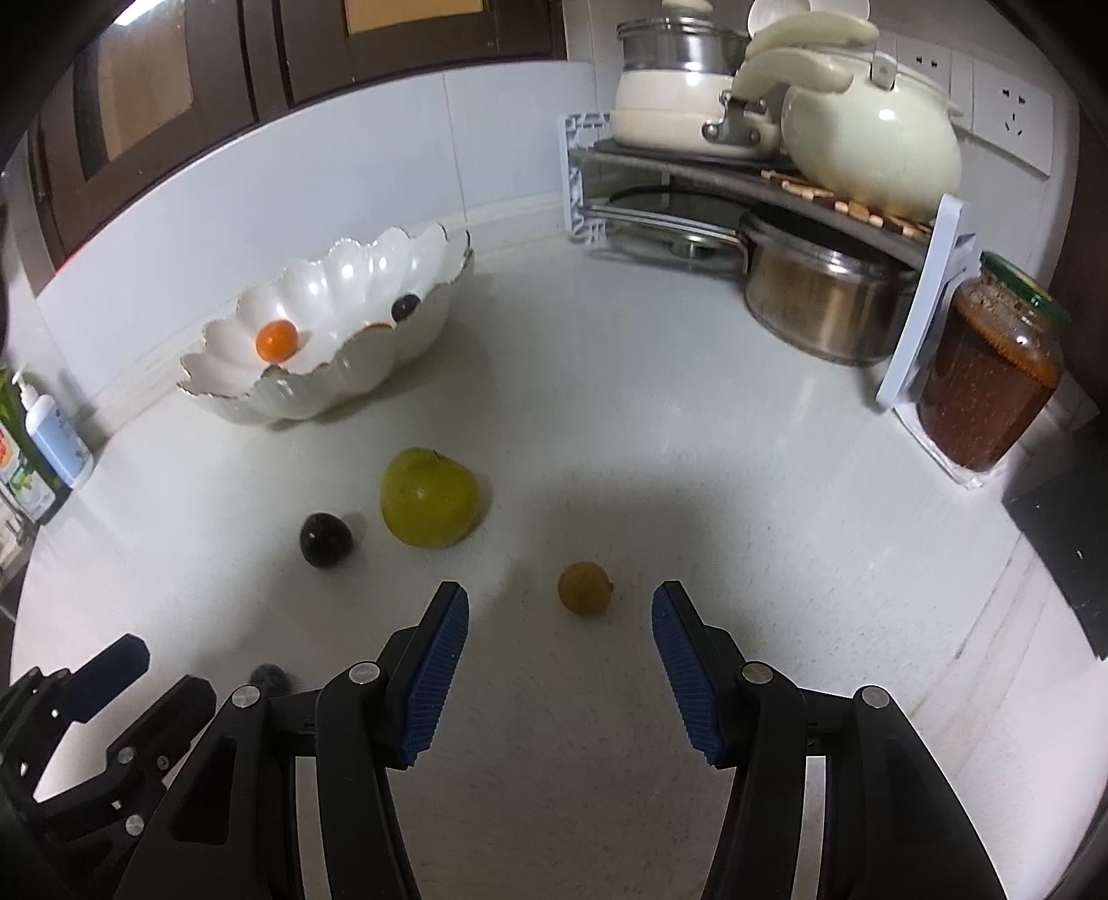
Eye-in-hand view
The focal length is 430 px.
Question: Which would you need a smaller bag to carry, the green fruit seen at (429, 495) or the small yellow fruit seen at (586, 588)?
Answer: the small yellow fruit

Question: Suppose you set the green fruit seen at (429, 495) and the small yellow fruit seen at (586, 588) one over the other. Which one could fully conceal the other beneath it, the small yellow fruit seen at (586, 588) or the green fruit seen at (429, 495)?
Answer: the green fruit

